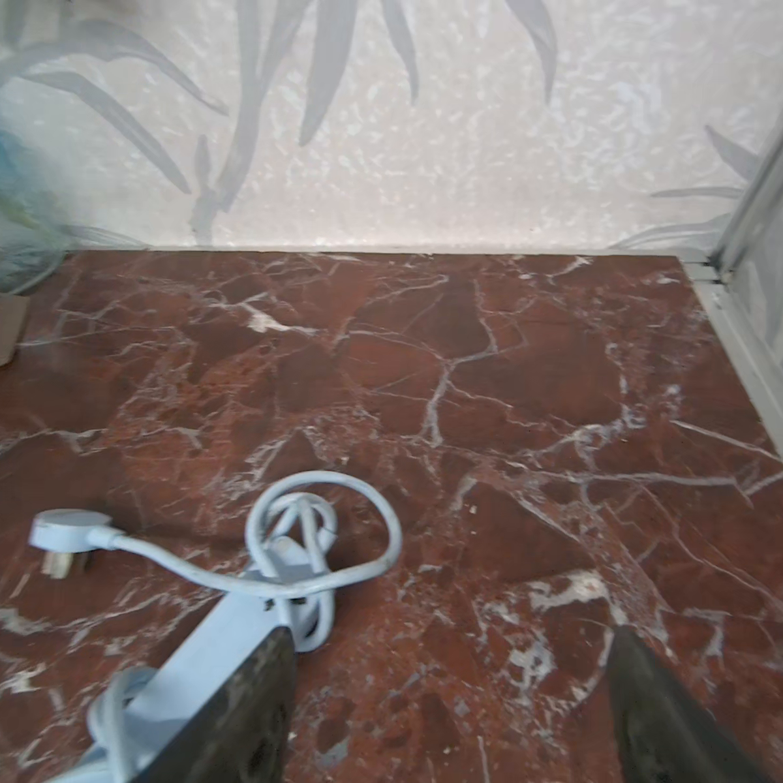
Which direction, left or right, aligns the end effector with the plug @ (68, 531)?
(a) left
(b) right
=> a
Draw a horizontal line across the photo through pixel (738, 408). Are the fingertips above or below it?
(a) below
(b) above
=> a
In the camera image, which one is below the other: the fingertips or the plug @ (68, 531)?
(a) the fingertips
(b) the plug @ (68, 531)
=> a
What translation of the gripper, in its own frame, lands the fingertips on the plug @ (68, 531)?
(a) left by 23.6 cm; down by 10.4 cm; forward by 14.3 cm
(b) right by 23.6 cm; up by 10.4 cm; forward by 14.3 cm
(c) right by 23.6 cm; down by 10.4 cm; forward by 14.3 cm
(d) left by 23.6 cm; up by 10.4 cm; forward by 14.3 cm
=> a
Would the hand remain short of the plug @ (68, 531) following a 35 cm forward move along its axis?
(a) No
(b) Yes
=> a
